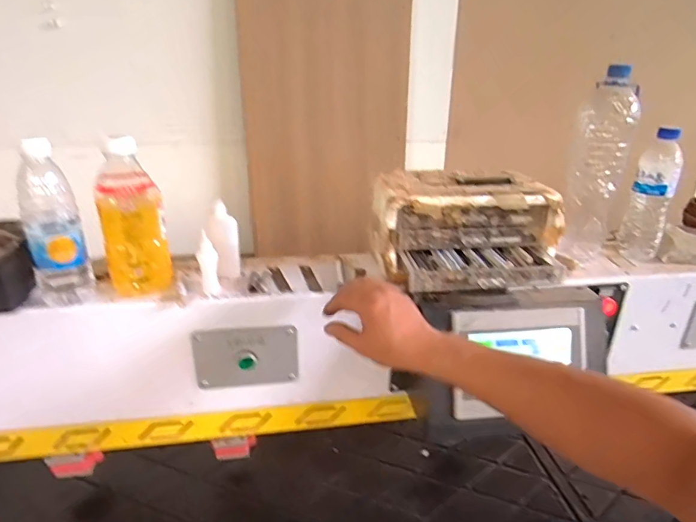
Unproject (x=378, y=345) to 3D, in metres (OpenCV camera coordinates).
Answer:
(0.035, 0.095, 0.527)

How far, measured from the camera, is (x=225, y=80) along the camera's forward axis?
1.70m

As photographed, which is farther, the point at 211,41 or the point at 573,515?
the point at 211,41

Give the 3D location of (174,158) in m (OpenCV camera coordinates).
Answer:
(-0.648, -0.382, 1.798)

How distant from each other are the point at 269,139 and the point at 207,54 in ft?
1.15

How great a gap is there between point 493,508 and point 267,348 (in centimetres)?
54.9

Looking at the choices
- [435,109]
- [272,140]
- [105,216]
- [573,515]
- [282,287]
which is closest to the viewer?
[105,216]

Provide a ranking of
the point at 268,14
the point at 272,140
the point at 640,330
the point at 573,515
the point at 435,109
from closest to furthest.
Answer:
the point at 640,330 < the point at 573,515 < the point at 268,14 < the point at 272,140 < the point at 435,109

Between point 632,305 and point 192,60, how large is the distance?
155.3cm

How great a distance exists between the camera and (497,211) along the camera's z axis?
69.9 centimetres

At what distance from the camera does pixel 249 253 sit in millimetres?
1889

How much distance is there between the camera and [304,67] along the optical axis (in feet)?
5.33

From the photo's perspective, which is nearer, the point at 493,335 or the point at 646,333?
the point at 493,335

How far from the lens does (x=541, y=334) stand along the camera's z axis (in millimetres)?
660

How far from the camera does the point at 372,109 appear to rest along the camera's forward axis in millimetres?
1738

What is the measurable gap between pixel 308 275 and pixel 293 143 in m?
1.08

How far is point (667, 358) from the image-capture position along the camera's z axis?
32.83 inches

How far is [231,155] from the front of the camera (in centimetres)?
179.2

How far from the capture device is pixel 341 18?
157.5 cm

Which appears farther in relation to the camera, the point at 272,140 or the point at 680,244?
the point at 272,140

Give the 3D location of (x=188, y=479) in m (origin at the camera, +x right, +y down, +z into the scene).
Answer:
(-0.326, 0.445, 0.961)

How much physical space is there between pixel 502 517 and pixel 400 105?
1.40m

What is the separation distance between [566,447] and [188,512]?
2.440ft
